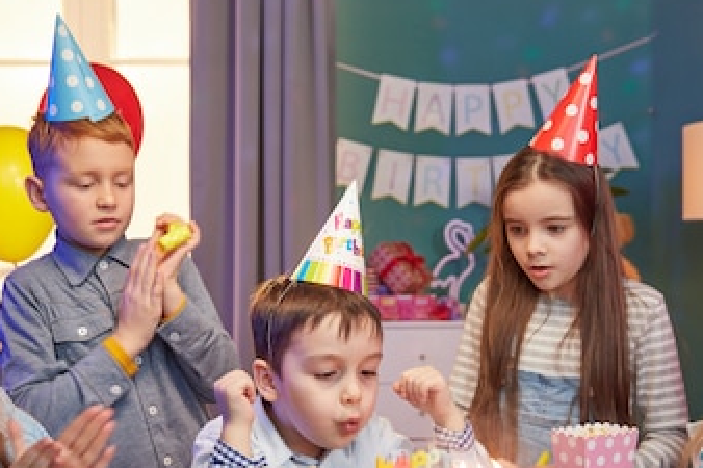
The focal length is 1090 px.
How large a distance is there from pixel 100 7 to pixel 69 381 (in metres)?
2.75

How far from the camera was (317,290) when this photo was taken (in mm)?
1784

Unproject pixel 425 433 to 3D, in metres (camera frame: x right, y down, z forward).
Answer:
(0.28, 0.77, 4.16)

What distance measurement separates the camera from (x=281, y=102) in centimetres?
436

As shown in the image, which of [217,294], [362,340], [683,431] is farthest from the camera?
[217,294]

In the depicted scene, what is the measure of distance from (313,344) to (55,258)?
773 millimetres

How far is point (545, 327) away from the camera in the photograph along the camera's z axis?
2.21 meters

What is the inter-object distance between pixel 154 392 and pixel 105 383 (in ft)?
0.59

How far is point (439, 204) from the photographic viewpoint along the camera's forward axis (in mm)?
4795

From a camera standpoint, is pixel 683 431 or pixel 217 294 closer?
pixel 683 431

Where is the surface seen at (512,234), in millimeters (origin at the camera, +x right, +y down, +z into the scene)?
(324, 1, 2204)

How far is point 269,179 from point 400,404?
3.39 ft

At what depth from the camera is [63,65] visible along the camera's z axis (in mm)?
2177

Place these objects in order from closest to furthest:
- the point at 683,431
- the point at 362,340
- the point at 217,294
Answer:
1. the point at 362,340
2. the point at 683,431
3. the point at 217,294

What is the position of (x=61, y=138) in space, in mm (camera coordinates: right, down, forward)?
(-574, -189, 2150)

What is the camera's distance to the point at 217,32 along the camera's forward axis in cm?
433

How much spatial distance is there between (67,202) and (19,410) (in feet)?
1.51

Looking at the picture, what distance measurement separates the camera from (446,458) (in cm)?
172

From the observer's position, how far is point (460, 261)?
4759 millimetres

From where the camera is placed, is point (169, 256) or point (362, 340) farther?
point (169, 256)

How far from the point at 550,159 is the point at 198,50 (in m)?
2.40

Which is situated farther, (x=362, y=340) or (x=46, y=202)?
(x=46, y=202)

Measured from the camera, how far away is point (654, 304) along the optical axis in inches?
85.0
